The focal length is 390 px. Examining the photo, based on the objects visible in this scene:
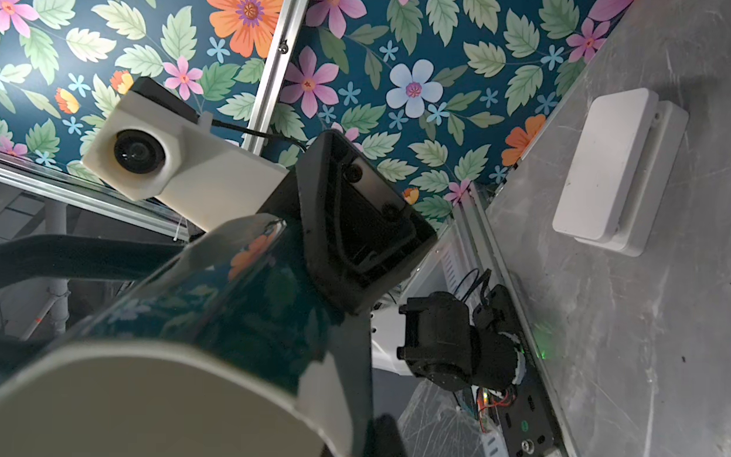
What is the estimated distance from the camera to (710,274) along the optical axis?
12.72 inches

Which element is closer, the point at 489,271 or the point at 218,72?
the point at 489,271

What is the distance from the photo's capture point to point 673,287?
34.7 centimetres

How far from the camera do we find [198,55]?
57.7cm

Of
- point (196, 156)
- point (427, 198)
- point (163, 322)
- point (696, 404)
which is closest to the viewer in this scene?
point (163, 322)

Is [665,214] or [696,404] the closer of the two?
[696,404]

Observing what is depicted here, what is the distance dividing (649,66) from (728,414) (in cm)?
32.8

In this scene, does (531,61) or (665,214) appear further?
(531,61)

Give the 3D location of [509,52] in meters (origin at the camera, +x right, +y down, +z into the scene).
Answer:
(0.214, -0.248, 0.582)

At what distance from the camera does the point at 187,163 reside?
0.19m

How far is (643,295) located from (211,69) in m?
0.61

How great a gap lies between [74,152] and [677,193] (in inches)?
33.64

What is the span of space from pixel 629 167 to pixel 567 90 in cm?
30.7

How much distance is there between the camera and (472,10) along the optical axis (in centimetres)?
54.7

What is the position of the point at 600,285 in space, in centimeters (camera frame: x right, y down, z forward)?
(24.3, 5.4, 41.6)

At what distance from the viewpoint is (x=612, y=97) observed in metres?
0.39

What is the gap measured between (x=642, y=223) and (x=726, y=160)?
7.7 cm

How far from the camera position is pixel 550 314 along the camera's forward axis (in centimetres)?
46.6

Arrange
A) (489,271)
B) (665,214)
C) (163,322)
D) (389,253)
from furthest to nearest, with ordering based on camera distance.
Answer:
(489,271), (665,214), (389,253), (163,322)

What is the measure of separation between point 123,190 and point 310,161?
0.10 meters

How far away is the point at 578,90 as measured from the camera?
0.52m

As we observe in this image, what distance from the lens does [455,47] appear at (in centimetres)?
57.8

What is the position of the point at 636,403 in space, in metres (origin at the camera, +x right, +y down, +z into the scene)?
(0.234, 0.141, 0.351)
